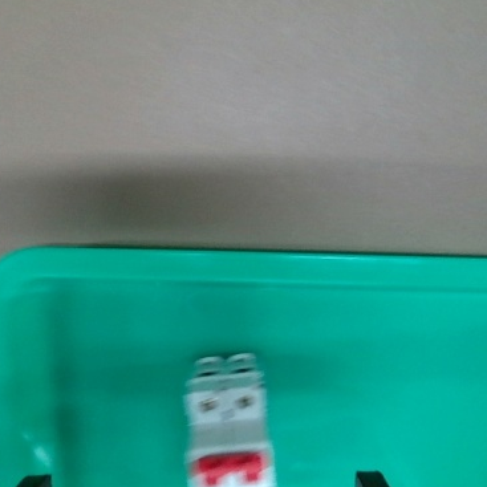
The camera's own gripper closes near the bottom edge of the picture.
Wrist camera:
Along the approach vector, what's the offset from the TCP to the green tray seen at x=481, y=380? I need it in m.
Along the tool axis, the green tray sits beyond the tool tip by 0.121 metres.

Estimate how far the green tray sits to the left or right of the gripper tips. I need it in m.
With respect to the gripper tips, the lateral displacement of the green tray is 0.148 metres right.

